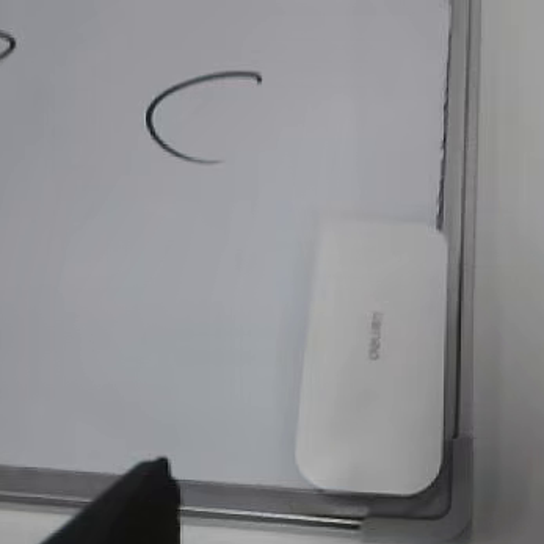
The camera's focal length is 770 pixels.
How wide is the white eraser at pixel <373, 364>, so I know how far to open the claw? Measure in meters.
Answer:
Close to 0.059 m.
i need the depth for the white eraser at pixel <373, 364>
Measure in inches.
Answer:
Depth: 12.9 in.
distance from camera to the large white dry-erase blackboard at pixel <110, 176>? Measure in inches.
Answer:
15.9 in, roughly.
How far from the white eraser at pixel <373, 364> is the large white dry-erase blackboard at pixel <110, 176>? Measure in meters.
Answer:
Close to 0.186 m.
